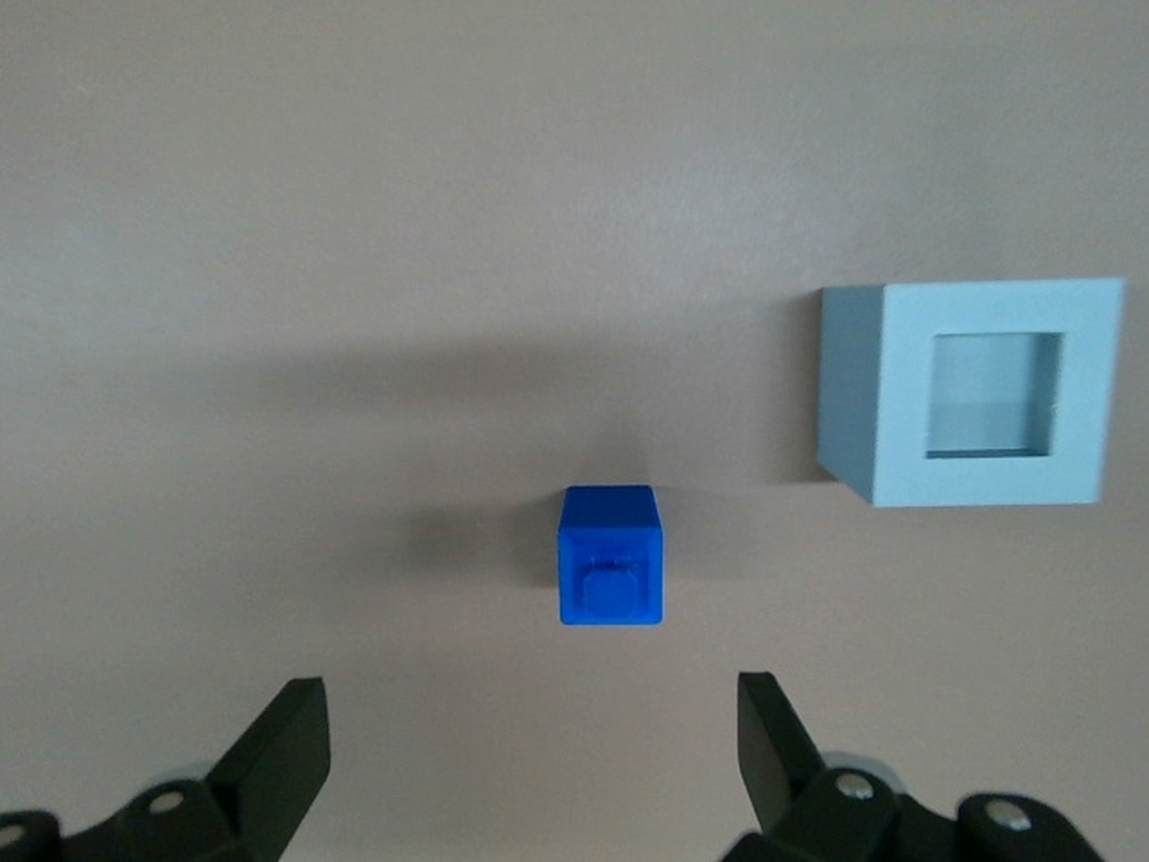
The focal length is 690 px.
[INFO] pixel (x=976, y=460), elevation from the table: 8 centimeters.
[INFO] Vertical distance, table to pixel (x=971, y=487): 8 centimeters.
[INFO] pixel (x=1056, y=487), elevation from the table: 8 centimeters.
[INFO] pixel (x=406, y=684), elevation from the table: 0 centimeters.
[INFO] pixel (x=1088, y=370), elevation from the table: 8 centimeters.
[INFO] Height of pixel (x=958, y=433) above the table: 7 centimeters.
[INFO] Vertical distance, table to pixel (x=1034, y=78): 0 centimeters.
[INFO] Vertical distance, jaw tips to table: 21 centimeters.
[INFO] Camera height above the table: 35 centimeters.
